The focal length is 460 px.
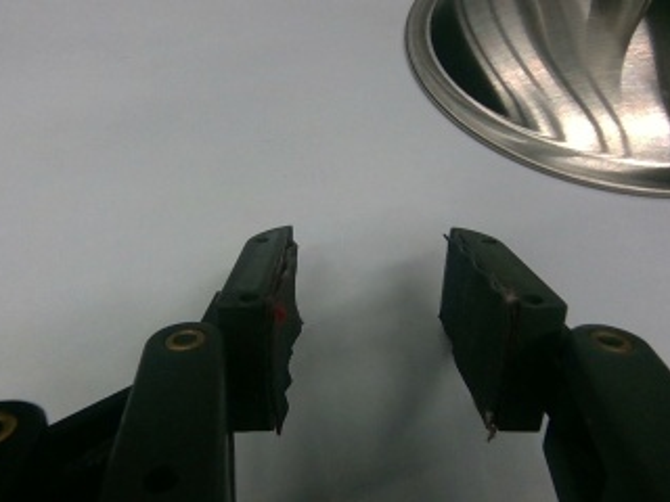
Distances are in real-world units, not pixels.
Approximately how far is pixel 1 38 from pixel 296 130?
153 millimetres

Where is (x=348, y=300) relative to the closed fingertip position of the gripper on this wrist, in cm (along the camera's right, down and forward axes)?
(-0.5, 1.1, 0.7)

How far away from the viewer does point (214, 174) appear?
0.146 meters

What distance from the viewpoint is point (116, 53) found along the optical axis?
0.611 ft

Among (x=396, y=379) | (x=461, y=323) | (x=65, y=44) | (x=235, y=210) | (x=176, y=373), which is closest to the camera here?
(x=176, y=373)

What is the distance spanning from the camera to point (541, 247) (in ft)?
0.405

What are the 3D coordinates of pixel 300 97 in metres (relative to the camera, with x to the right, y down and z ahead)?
(-0.012, -0.055, 0.163)

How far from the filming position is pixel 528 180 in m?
0.136

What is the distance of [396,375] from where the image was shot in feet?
0.354

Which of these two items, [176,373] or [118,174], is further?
[118,174]

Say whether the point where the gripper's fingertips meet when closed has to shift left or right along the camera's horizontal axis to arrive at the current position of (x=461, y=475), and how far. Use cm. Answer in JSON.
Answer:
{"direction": "right", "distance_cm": 1.8}

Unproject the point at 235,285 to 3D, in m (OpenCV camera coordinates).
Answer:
(-0.017, 0.006, 0.075)

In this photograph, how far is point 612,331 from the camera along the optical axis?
6.6cm

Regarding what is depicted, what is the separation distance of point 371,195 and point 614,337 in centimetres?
8.3

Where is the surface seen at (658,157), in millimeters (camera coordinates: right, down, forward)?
(94, -27, 133)

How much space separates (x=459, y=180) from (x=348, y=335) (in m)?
0.059

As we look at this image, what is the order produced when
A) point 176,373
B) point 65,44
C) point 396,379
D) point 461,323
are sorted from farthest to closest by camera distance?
1. point 65,44
2. point 396,379
3. point 461,323
4. point 176,373

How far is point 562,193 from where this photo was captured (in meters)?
0.132

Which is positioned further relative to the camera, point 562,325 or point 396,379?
point 396,379

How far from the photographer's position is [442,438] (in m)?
0.100

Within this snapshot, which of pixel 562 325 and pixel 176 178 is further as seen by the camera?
pixel 176 178

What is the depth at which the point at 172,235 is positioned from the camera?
0.441ft

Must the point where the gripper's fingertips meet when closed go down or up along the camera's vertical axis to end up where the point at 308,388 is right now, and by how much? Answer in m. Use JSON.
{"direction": "down", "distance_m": 0.030}

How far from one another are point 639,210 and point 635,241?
0.011 meters

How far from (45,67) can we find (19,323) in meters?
0.119

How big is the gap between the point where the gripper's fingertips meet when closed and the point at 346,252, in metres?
0.016

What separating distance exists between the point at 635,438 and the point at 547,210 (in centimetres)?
9.3
